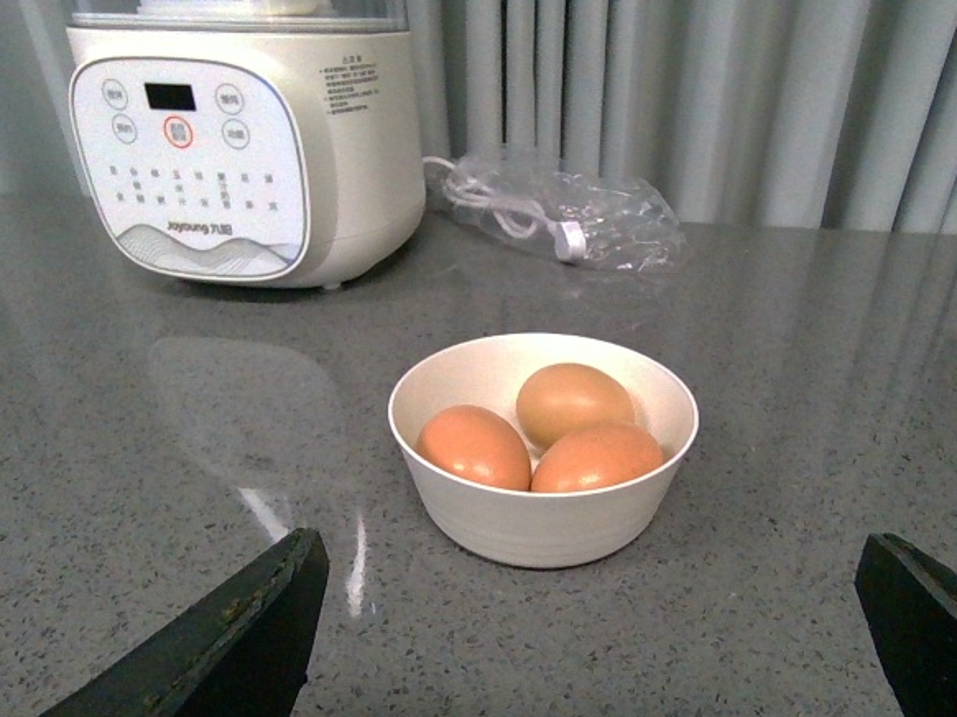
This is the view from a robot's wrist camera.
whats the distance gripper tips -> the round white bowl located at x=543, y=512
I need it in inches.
4 inches

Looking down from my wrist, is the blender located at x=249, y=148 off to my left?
Yes

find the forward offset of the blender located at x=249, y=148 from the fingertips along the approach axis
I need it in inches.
13 inches

